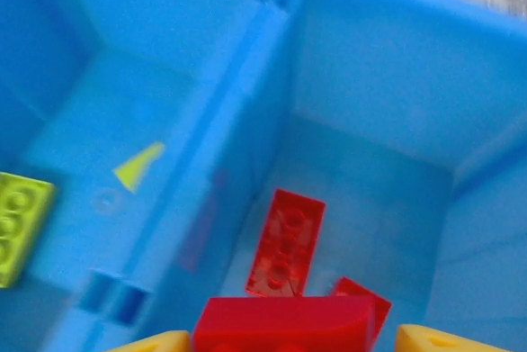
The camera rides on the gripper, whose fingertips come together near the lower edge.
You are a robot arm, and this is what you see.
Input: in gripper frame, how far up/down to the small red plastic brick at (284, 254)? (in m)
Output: Move the gripper 0.04 metres down.
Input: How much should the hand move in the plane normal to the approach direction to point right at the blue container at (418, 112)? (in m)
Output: Shift 0.08 metres right and 0.04 metres up.
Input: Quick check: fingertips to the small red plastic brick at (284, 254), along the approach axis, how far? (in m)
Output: I'd say 0.10 metres.
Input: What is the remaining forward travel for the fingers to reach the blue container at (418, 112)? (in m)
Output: 0.15 metres ahead.
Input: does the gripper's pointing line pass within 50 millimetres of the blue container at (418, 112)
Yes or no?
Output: no
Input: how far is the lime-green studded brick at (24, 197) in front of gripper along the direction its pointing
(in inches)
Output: Close to 5 inches.
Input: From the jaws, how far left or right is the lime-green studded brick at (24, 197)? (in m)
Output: Close to 0.16 metres left.
